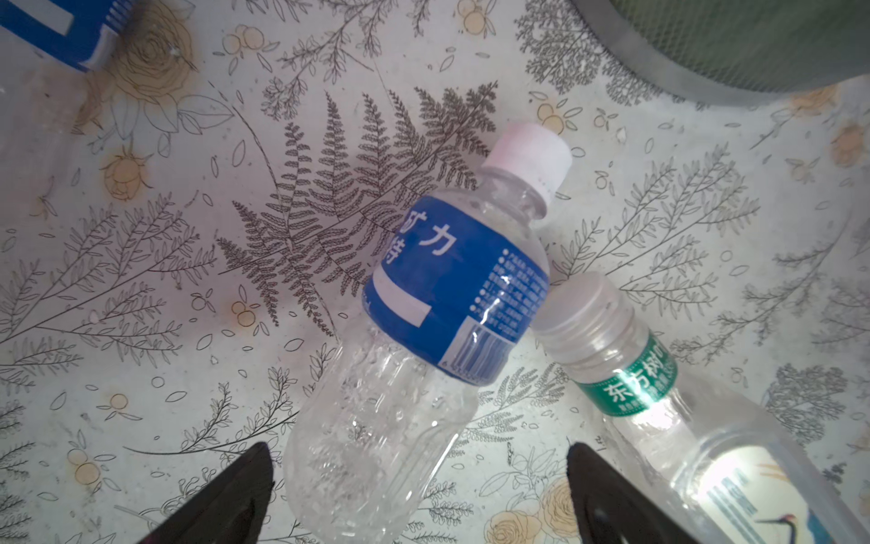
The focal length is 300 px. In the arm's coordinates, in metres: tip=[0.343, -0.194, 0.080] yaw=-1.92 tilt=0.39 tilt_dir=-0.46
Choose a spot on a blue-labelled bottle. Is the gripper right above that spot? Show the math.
Blue-labelled bottle: at (454, 293)
Spot straight below the gripper: (413, 374)
Gap right in the image ≈ 0.011 m
Gap up in the image ≈ 0.048 m
Image right, in the arm's axes = (cos(yaw), sin(yaw)) = (cos(-1.92), sin(-1.92)) = (-0.342, -0.940)
Image up, in the arm's axes = (-sin(yaw), cos(yaw)) = (0.940, -0.342)
Move = gap right × image right + gap up × image up = 0.011 × (-0.342, -0.940) + 0.048 × (0.940, -0.342) = (0.041, -0.027) m
Goal = tip + move = (0.343, -0.194) + (0.041, -0.027) = (0.384, -0.221) m
Length of the move = √(0.041² + (-0.027)²) = 0.049 m
Lined up (within 0.02 m)? 0.049 ≥ 0.02, so no
